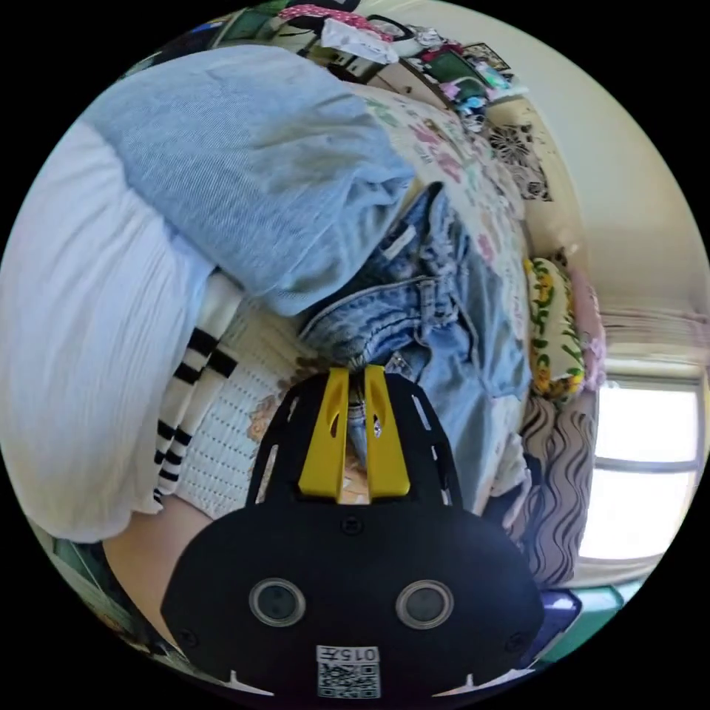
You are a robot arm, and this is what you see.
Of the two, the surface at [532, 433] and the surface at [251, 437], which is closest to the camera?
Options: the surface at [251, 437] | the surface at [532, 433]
the surface at [251, 437]
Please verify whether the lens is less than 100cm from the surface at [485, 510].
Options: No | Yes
Yes
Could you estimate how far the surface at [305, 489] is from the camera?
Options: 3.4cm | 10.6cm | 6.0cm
6.0cm
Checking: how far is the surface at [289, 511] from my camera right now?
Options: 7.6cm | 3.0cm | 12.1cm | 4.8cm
4.8cm
